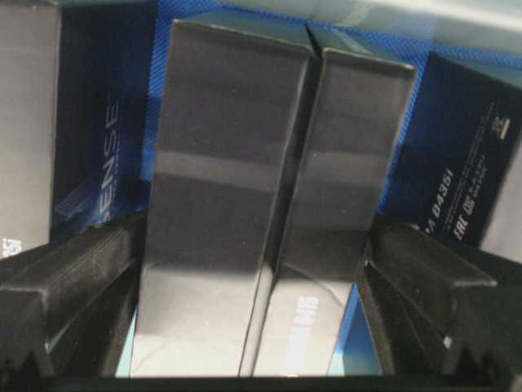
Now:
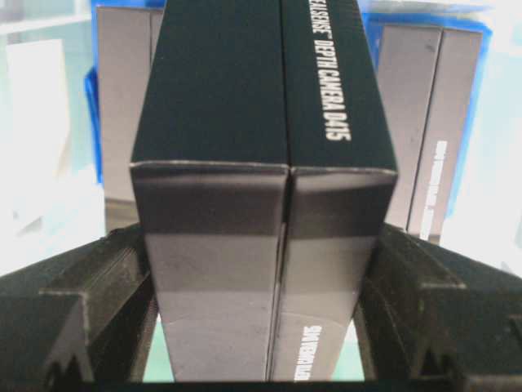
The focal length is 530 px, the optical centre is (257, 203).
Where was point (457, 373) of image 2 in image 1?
on the gripper
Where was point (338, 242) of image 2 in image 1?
moved
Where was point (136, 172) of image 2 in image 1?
moved
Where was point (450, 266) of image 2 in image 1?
on the gripper
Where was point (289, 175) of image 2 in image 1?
moved
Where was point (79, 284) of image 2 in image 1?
on the gripper
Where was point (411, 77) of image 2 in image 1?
out of view
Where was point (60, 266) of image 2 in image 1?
on the gripper
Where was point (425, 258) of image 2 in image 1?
on the gripper
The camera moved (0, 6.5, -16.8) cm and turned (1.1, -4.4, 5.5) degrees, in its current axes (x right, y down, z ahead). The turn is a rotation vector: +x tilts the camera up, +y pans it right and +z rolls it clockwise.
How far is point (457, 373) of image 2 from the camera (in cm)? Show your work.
Match in image 1: it moves with the camera, so can't triangulate
Depth by eye ≈ 7.8 cm
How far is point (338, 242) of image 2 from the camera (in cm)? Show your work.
Match in image 1: it moved, so can't triangulate
Depth by eye ≈ 10.5 cm
